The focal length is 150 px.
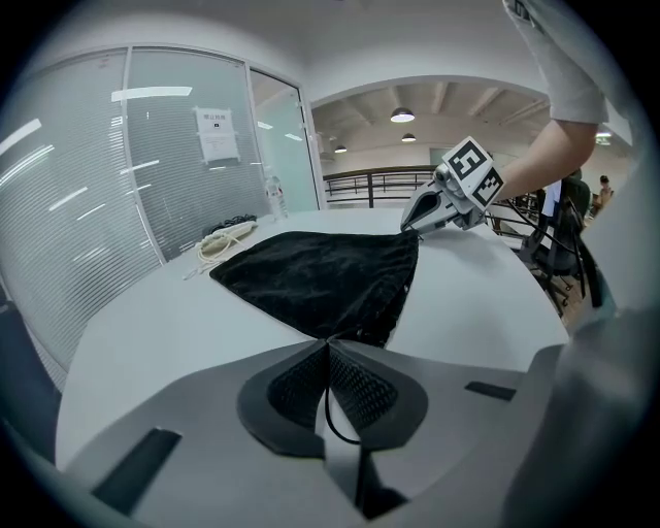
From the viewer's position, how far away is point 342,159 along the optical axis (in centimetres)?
456.2

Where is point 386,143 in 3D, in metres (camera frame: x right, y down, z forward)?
(1.880, -3.837, 4.034)

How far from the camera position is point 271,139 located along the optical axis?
1419 mm

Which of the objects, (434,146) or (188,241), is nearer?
(188,241)

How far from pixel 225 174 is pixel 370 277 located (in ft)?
4.697

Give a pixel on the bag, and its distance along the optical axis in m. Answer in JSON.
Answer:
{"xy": [320, 278], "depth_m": 0.210}

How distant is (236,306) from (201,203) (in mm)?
1201

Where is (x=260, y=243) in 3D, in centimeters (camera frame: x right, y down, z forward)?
(-17.3, -5.4, 38.5)

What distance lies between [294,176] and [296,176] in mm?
37

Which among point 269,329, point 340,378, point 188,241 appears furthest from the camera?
point 188,241

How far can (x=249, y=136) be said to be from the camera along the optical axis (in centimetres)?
110.6

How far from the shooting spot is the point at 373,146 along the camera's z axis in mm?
4155

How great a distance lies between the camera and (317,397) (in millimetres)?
88

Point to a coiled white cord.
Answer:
(217, 243)

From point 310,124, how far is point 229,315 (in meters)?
2.559

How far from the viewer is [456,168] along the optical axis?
0.175 m

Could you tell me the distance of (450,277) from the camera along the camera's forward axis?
173mm

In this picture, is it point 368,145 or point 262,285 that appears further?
point 368,145

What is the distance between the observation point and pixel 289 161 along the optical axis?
173.2cm
